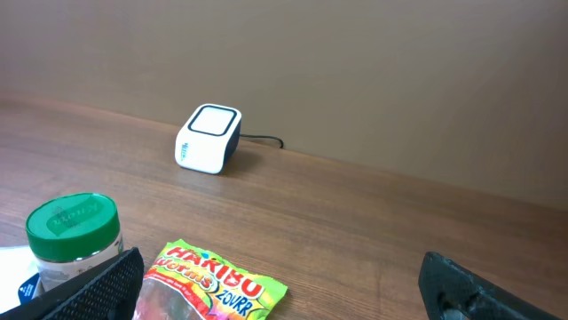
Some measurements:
The off-center distance of the jar from the gripper centerline is 0.17 m to the left.
The approach depth from the fingertips to the jar is about 0.12 m.
